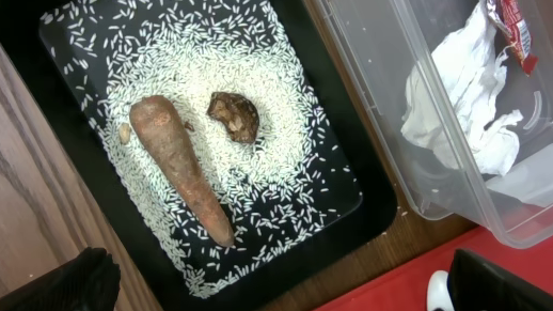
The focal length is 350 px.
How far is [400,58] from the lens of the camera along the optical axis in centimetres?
21.5

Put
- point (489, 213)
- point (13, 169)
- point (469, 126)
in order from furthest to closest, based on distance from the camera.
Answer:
point (469, 126)
point (13, 169)
point (489, 213)

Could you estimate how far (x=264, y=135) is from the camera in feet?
0.92

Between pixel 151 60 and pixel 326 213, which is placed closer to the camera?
pixel 151 60

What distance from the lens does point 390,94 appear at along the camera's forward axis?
260mm

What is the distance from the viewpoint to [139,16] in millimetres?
258

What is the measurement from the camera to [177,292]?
272 millimetres

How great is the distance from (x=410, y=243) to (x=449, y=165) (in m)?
0.12

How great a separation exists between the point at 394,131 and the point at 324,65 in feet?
0.28

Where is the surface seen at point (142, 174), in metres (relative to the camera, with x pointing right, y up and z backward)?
(-0.102, -0.015, -0.266)

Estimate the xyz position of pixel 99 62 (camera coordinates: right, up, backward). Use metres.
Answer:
(-0.131, 0.069, -0.256)

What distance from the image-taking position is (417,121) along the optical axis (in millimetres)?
234

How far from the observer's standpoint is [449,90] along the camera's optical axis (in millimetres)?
289

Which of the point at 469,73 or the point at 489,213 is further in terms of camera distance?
the point at 469,73

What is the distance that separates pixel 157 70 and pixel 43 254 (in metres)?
0.16

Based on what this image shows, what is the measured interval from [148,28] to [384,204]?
226 millimetres

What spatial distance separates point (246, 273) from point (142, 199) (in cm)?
10.2

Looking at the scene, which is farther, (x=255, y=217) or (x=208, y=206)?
(x=255, y=217)

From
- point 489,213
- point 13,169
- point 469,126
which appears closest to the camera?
point 489,213

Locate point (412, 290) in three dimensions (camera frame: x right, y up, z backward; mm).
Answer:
(124, -122, -315)

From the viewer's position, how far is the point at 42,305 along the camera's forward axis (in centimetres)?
6.9

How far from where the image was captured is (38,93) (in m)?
0.22

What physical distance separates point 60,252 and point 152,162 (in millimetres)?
95
